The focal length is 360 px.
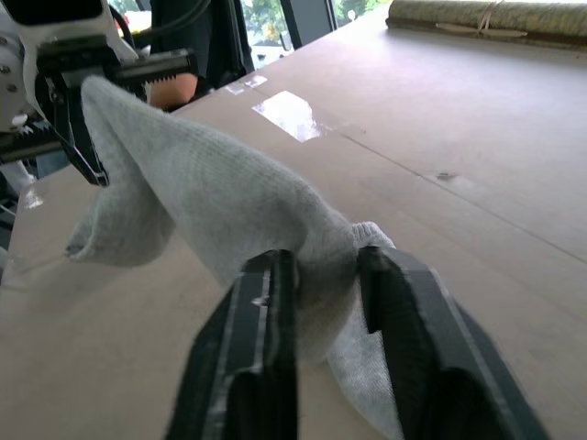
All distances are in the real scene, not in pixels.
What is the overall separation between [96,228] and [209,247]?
0.047 meters

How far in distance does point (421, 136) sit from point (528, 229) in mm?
142

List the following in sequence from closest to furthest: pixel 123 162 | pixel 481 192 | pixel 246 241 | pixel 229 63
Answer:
pixel 246 241, pixel 123 162, pixel 481 192, pixel 229 63

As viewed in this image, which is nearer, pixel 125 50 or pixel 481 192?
pixel 125 50

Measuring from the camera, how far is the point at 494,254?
0.754 feet

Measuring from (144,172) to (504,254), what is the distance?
21.5 cm

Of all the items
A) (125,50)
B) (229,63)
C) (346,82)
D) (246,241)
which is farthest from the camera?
(229,63)

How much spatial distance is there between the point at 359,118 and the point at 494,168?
0.165 meters

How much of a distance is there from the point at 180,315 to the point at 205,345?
22.3 cm

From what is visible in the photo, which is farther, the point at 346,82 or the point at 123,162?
the point at 346,82

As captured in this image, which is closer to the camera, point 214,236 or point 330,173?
point 214,236

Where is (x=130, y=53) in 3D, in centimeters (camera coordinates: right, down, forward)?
(-9.3, -9.3, 19.8)

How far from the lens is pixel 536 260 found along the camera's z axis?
219mm

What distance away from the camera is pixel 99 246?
5.30 inches

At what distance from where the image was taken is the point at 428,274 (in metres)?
0.075

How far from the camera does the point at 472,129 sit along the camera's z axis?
0.327m

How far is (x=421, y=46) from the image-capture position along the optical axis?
496 millimetres

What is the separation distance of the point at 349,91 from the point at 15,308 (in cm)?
43.8

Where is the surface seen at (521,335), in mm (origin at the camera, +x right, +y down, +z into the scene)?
(119, 61, 191)

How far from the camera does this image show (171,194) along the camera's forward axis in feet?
0.382

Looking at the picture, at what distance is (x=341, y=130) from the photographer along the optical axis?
1.305ft

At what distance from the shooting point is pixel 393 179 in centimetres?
31.0

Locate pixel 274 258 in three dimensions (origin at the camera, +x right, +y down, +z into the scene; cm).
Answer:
(-0.5, 0.9, 8.5)
